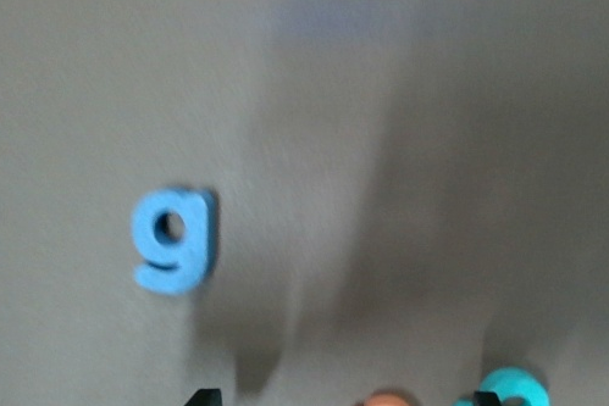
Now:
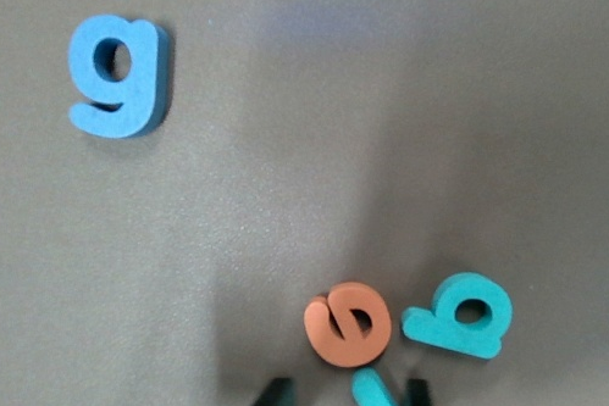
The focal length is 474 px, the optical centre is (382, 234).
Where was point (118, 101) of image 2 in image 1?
[176, 262]
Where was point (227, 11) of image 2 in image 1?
[262, 175]
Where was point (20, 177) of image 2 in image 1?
[93, 325]
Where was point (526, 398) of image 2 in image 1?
out of view
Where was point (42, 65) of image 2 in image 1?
[108, 231]
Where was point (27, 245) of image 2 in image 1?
[101, 382]
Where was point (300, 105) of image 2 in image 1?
[330, 249]
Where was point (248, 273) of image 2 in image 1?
[292, 394]
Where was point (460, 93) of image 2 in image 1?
[470, 228]
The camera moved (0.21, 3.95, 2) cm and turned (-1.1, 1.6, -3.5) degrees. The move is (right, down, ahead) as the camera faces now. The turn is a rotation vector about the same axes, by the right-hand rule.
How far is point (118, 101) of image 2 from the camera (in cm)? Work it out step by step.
Same point in image 1: (176, 262)
Lens distortion: small
Without the rotation = (176, 262) rotated by (1.1, -1.6, 3.5) degrees = (159, 240)
Parallax in y = 240 − 101 = 139 px
Pixels from centre = 240 − 234 = 6 px
Depth = (focal length × move down − pixels from centre × move ahead) ÷ parallax = (474 × 3.95 − 6 × 2) ÷ 139 = (1872.3 − 12) ÷ 139 = 1860.3 ÷ 139 = 13.4 cm
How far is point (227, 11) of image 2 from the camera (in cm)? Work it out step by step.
Same point in image 1: (262, 175)
Lens distortion: small
Without the rotation = (262, 175) rotated by (1.1, -1.6, 3.5) degrees = (252, 158)
Parallax in y = 158 − 11 = 147 px
Pixels from centre = 158 − 234 = -76 px
Depth = (focal length × move down − pixels from centre × move ahead) ÷ parallax = (474 × 3.95 − (-76) × 2) ÷ 147 = (1872.3 − (-152)) ÷ 147 = 2024.3 ÷ 147 = 13.8 cm
